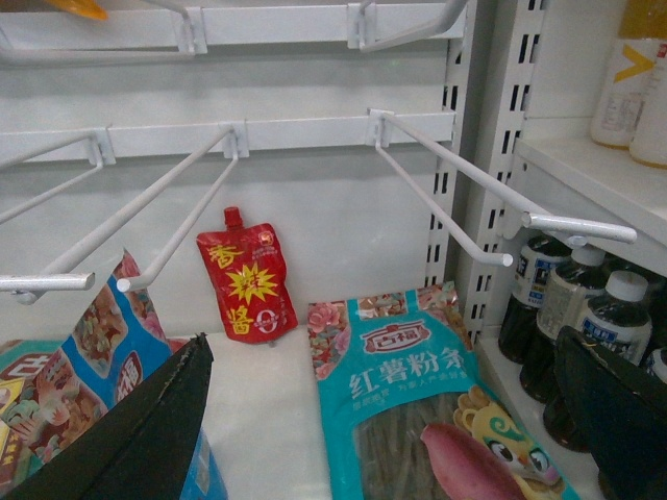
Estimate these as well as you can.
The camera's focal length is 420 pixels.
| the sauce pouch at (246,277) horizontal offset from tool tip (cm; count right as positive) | -12.6 |
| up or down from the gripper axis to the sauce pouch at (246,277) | down |
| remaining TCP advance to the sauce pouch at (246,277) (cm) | 35.3 |
